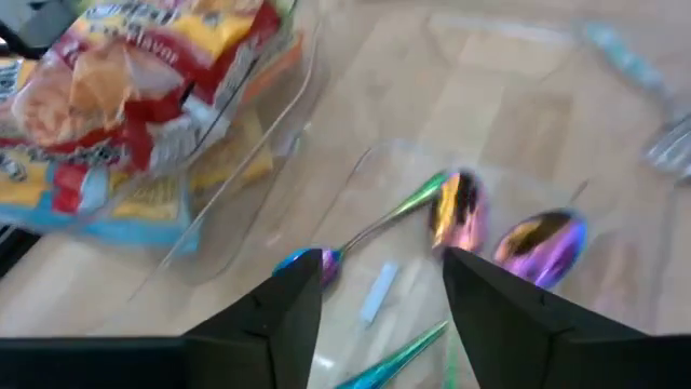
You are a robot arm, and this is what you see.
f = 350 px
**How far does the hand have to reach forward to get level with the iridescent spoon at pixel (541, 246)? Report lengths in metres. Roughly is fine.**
approx. 0.08m

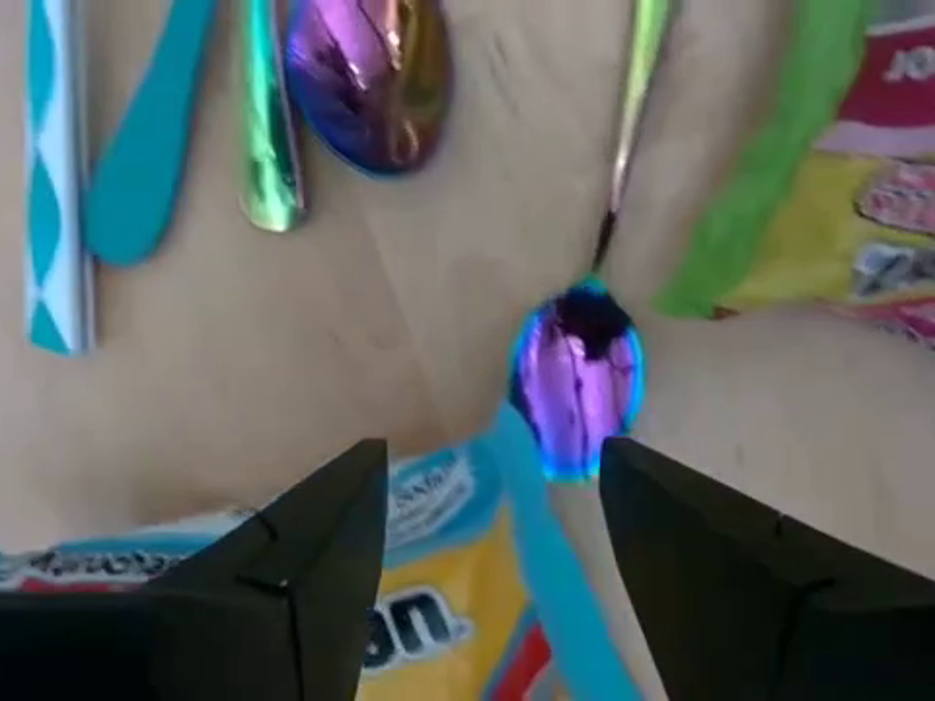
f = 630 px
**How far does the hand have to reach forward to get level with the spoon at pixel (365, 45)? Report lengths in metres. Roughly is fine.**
approx. 0.03m

